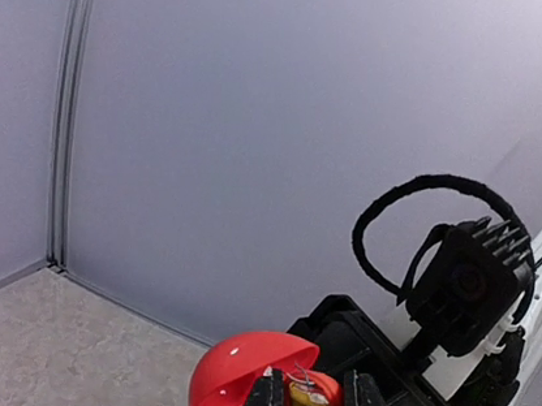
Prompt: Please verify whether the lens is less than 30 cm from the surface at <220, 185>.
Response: nope

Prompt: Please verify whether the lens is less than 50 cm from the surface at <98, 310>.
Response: nope

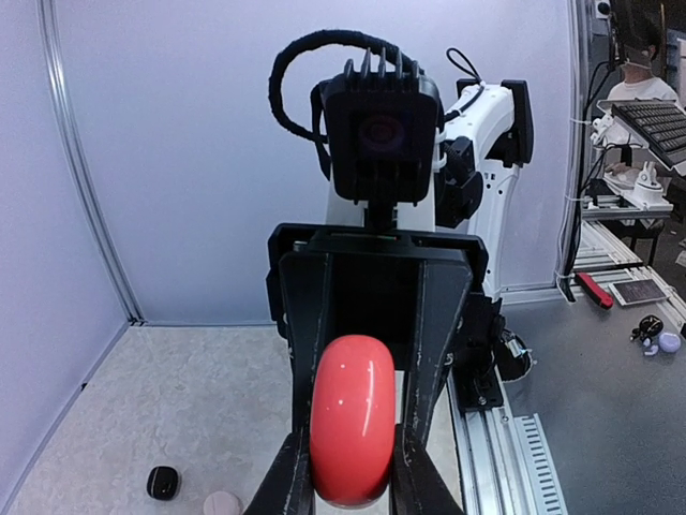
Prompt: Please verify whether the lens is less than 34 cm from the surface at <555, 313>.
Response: nope

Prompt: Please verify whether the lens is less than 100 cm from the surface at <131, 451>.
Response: yep

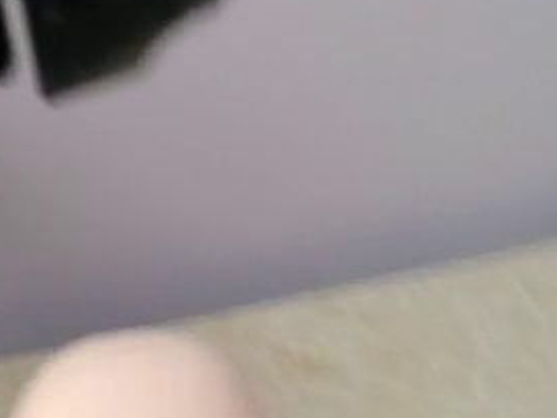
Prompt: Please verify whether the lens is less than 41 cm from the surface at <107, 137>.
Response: nope

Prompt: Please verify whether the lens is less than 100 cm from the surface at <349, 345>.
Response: yep

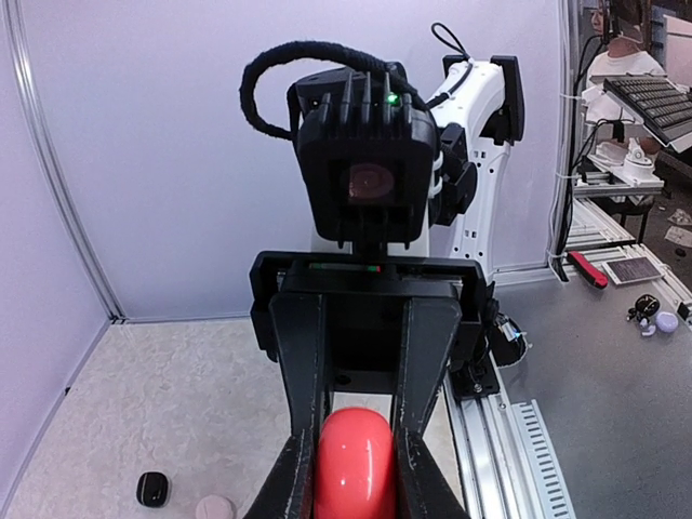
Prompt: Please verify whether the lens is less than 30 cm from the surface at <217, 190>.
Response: nope

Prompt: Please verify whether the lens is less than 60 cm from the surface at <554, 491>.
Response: yep

